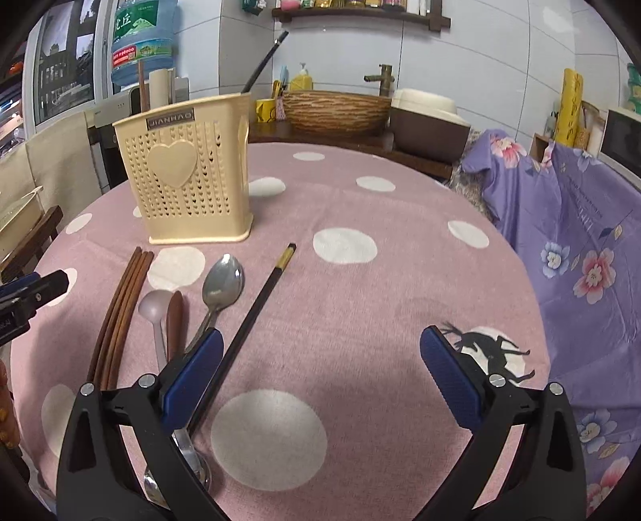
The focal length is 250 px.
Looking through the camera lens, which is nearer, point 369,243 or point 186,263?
point 186,263

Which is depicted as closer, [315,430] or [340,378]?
[315,430]

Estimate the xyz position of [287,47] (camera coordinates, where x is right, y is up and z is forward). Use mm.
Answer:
(-160, 985, 828)

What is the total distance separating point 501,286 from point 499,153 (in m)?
0.505

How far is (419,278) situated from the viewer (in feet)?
0.757

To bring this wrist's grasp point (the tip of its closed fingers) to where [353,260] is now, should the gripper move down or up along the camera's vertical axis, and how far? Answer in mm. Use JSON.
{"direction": "up", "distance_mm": 35}

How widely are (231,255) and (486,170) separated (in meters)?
0.635

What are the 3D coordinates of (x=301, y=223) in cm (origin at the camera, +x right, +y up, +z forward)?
(-2.4, 4.3, 29.6)

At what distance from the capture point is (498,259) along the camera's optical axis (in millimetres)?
265

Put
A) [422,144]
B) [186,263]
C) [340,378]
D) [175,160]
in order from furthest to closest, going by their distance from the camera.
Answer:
[422,144] → [186,263] → [175,160] → [340,378]

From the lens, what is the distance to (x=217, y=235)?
0.843 feet

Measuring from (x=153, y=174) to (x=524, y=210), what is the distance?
0.784 metres

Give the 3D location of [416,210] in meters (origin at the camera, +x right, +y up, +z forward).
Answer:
(0.141, 0.072, 0.344)

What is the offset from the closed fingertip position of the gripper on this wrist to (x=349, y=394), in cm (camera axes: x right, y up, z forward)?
(1.8, -5.2, 1.4)

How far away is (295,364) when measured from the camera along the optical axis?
0.521ft

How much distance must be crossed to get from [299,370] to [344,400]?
1.47 inches

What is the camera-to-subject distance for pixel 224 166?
8.09 inches

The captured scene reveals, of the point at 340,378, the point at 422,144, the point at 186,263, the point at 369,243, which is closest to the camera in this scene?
the point at 340,378

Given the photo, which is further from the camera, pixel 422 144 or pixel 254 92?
pixel 254 92

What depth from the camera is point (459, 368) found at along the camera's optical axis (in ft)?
0.238

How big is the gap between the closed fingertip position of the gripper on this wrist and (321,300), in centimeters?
7.5

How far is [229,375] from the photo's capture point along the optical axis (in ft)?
0.481

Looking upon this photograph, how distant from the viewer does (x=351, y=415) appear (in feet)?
0.431

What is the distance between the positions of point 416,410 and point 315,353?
0.083m

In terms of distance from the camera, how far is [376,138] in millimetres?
715

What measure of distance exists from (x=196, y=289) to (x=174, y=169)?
4.64 inches

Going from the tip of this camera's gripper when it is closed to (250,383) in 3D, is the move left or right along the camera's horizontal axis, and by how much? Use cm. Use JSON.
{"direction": "left", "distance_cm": 4.8}
